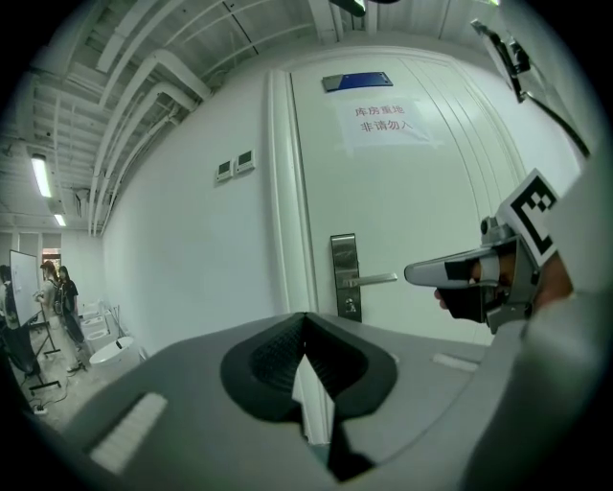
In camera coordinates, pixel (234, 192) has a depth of 0.503 m.
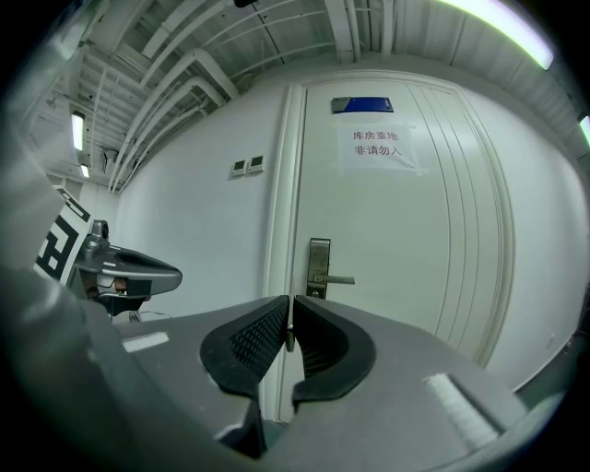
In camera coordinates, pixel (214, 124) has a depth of 0.815 m.
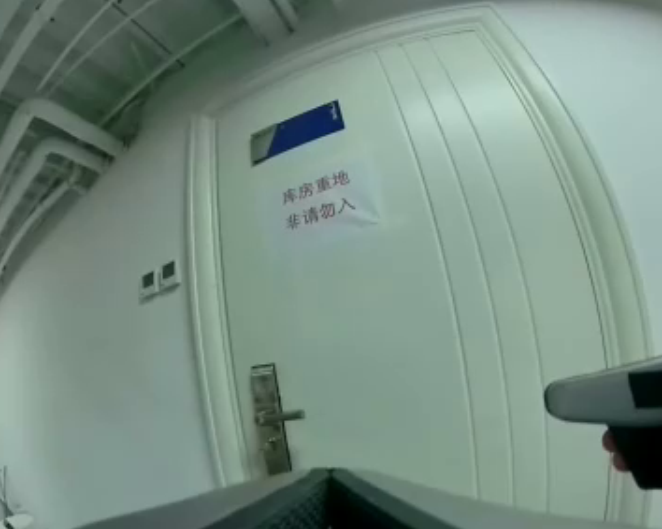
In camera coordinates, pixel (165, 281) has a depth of 0.846 m.
